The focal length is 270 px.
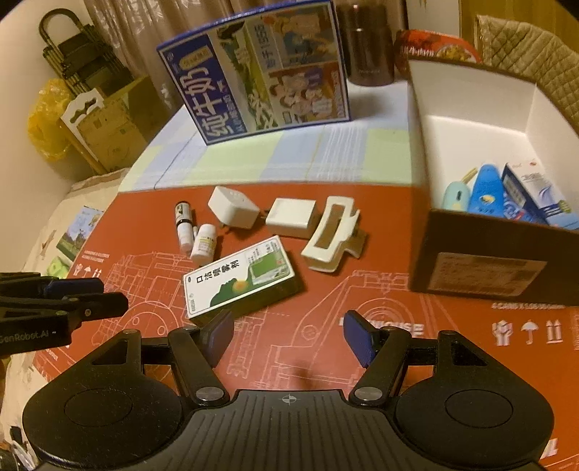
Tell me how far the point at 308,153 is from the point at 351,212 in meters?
0.16

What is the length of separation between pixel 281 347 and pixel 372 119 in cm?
39.5

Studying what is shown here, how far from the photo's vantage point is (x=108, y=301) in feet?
0.53

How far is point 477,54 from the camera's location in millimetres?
330

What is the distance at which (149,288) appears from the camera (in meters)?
0.32

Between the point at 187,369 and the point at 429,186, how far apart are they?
171 mm

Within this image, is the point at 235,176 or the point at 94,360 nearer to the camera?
the point at 94,360

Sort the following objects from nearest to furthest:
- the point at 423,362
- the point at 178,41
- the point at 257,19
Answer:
1. the point at 423,362
2. the point at 257,19
3. the point at 178,41

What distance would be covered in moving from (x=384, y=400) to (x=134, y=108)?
133.1cm

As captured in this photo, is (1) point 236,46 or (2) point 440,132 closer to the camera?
(1) point 236,46

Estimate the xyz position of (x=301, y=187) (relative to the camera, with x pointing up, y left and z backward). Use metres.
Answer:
(0.086, -0.017, -0.361)

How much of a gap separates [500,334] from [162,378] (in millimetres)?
341

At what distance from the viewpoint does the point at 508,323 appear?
0.19 m

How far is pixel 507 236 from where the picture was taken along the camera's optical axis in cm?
14.0

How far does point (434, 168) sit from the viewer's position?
1.050ft

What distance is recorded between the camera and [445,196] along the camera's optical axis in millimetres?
261

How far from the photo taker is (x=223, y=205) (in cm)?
30.7

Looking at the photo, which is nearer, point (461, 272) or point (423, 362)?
point (423, 362)

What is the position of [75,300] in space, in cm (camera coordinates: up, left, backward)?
(-3.2, 13.9, -13.5)

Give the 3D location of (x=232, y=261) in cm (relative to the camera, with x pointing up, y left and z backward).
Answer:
(-1.1, 5.8, -27.7)

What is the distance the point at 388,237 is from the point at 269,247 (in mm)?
130

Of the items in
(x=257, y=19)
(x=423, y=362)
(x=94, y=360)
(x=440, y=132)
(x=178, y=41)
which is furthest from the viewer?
(x=440, y=132)

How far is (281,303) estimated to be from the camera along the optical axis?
271 mm
